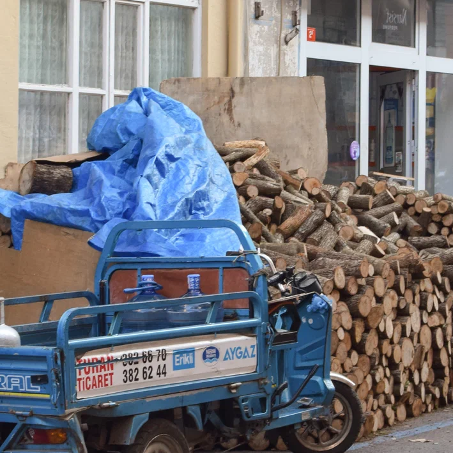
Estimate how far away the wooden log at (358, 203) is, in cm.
1168.8
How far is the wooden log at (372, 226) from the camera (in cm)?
1130.5
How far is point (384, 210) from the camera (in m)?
11.672
